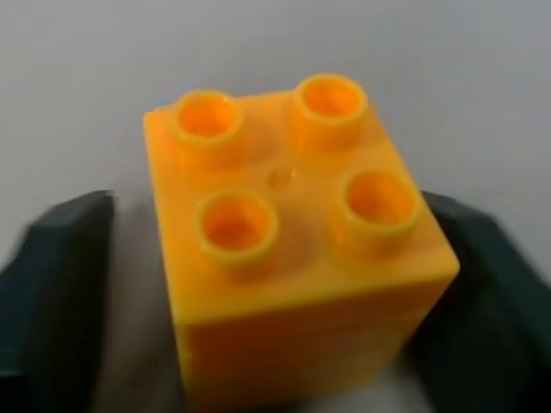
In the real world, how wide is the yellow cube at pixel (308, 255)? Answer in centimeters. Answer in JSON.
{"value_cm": 3.5}
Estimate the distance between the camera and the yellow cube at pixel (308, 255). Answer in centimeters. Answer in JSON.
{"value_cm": 6.5}
